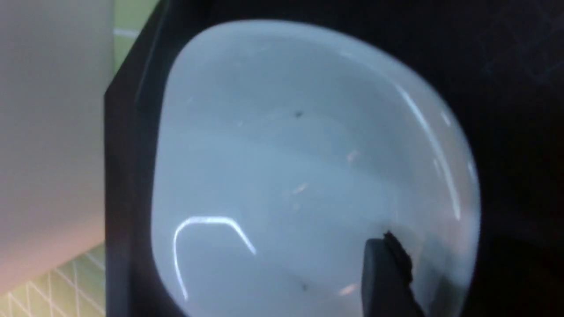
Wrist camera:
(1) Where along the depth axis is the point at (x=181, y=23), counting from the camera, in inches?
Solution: 6.8 inches.
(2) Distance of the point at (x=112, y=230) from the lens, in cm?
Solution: 20.6 centimeters.
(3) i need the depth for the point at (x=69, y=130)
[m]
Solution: 0.218 meters.
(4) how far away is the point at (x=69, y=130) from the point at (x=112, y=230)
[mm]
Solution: 61 millimeters.
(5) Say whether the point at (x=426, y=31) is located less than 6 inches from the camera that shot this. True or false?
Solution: True.
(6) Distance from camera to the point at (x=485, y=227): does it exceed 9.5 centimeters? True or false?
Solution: True.
